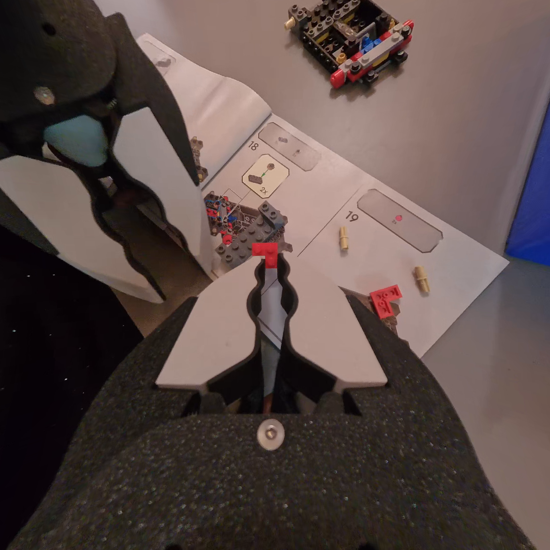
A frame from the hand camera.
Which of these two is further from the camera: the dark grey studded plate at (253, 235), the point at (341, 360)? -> The dark grey studded plate at (253, 235).
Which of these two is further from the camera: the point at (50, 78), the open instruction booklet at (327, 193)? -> The open instruction booklet at (327, 193).
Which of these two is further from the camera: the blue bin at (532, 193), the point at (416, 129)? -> The point at (416, 129).
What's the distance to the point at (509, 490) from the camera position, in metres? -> Approx. 0.113 metres.
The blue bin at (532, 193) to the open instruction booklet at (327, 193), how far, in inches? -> Approx. 4.3 inches.
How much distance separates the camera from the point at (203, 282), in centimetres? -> Approx. 16.9 centimetres.
